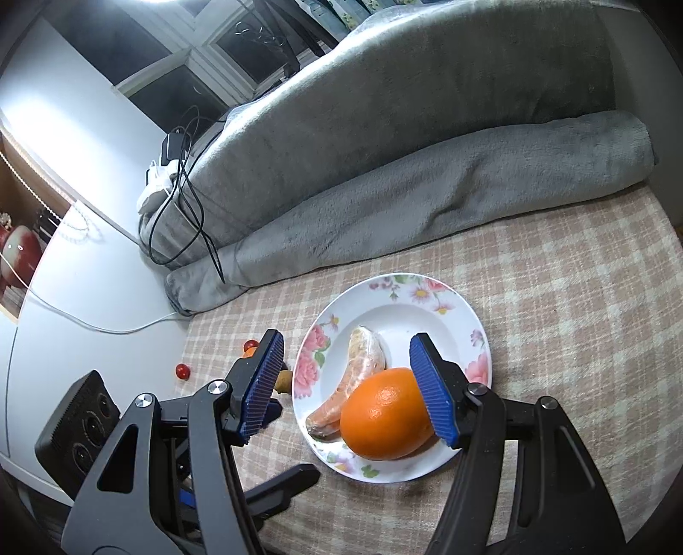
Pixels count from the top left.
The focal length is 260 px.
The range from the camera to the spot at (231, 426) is 63 millimetres.
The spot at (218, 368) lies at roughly 380 millimetres from the camera.
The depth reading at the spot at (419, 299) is 221 millimetres.
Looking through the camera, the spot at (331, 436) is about 196 millimetres away.
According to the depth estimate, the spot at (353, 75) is 187 millimetres from the camera.
